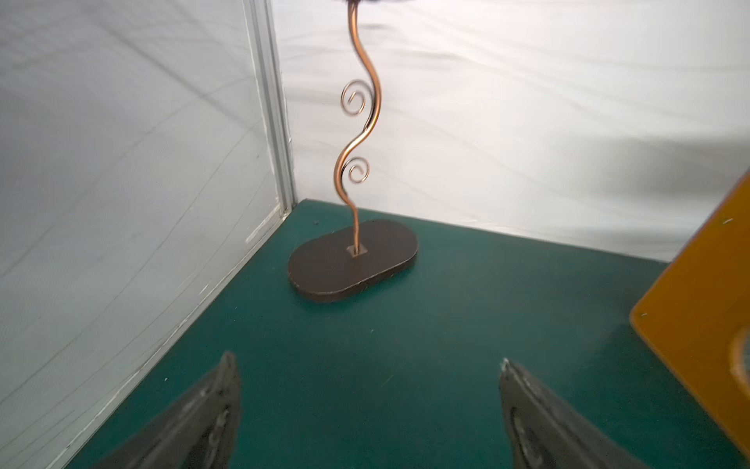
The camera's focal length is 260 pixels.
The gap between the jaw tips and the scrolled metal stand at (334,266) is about 0.296 m.
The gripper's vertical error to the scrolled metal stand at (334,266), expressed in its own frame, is 0.135 m down.
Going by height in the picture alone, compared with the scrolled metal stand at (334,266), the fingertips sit lower.
